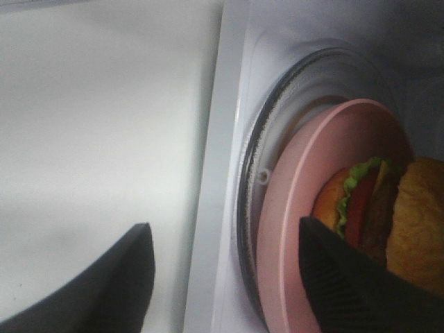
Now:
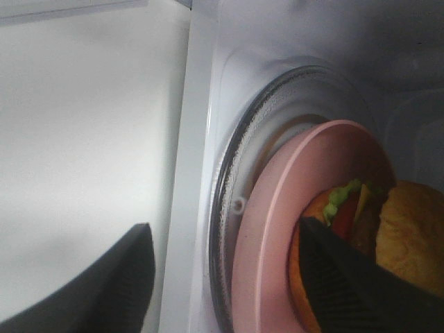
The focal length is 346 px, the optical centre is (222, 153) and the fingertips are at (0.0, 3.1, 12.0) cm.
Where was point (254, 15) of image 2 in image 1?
out of view
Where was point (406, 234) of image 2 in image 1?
[422, 202]
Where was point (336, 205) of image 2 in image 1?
[356, 178]
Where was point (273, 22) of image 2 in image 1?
[302, 5]
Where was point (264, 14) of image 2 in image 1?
out of view
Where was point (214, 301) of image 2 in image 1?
[242, 268]
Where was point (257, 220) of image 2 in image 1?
[280, 192]
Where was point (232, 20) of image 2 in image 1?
[263, 2]
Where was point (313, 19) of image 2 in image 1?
[339, 3]
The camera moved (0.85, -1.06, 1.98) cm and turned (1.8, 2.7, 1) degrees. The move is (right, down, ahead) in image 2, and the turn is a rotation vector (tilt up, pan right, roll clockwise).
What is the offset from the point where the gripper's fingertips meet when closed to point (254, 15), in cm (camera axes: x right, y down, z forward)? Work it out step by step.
Match in image 1: out of view, so can't triangulate
Estimated depth ≈ 23.8 cm
Right of the camera = (x − centre x) × depth / focal length = (254 − 222) × 23.8 / 346 = 2.2 cm
Down from the camera = (y − centre y) × depth / focal length = (15 − 153) × 23.8 / 346 = -9.5 cm
Offset = (right, down, depth) − fingertips = (2.2, -9.5, 23.8) − (0.0, 3.1, 12.0) = (2.2, -12.6, 11.8) cm
Between the fingers? no
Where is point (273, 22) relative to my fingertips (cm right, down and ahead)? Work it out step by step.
Match in image 1: (302, 5)
Lens distortion: small
Corrected for the turn = (302, 5) rotated by (-1.8, -2.7, -1) degrees = (282, 18)
Disparity in x = 282 − 273 = 9 px, too small to triangulate
Estimated depth ≈ 24.8 cm
Right of the camera = (x − centre x) × depth / focal length = (273 − 222) × 24.8 / 346 = 3.7 cm
Down from the camera = (y − centre y) × depth / focal length = (22 − 153) × 24.8 / 346 = -9.4 cm
Offset = (right, down, depth) − fingertips = (3.7, -9.4, 24.8) − (0.0, 3.1, 12.0) = (3.7, -12.5, 12.8) cm
Between the fingers? no
